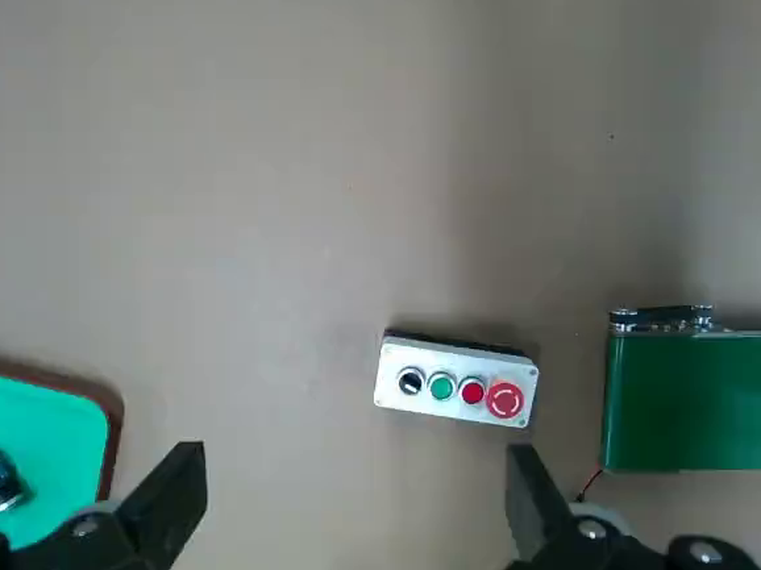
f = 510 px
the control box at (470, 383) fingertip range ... 0.40 m
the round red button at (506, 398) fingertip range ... 0.40 m
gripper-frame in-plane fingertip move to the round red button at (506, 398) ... 0.13 m right, 0.11 m down
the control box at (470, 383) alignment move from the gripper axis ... 0.09 m right, 0.10 m down
